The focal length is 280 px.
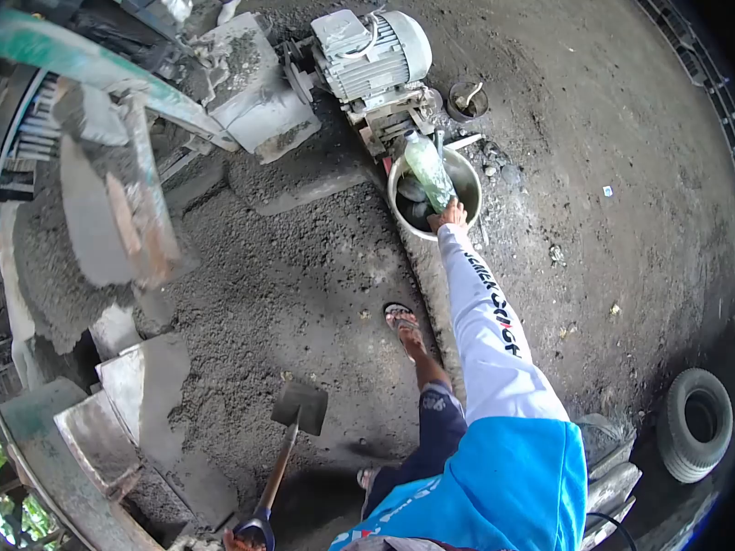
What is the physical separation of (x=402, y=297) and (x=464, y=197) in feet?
1.661

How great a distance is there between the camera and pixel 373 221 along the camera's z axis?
1.173 meters

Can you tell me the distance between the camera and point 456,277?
19.43 inches

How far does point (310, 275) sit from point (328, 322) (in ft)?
0.723

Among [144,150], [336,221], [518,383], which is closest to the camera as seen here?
[518,383]

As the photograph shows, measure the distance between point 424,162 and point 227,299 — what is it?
1.076 meters

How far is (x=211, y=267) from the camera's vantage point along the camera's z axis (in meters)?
1.240

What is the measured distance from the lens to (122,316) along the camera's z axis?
0.916m

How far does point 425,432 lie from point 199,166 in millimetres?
1288

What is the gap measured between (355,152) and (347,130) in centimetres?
10.3

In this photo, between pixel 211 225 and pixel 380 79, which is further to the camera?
pixel 211 225

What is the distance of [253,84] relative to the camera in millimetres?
660

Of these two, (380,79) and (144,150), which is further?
(380,79)

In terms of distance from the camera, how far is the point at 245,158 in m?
0.989

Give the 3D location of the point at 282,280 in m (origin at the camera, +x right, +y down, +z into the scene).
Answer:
(-0.379, 0.020, 1.221)

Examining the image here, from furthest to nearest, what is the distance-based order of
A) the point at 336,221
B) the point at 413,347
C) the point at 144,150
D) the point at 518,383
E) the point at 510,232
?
the point at 336,221
the point at 413,347
the point at 510,232
the point at 144,150
the point at 518,383

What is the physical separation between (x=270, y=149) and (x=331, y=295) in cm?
66.4

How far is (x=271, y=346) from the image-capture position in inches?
50.30

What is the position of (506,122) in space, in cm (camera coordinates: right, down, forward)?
(58.5, -61.8, 93.4)

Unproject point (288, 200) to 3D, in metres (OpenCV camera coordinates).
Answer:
(-0.318, -0.308, 1.100)

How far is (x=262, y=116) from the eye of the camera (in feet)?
2.734

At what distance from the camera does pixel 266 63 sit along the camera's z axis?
2.125 feet

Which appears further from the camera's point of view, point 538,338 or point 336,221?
point 336,221
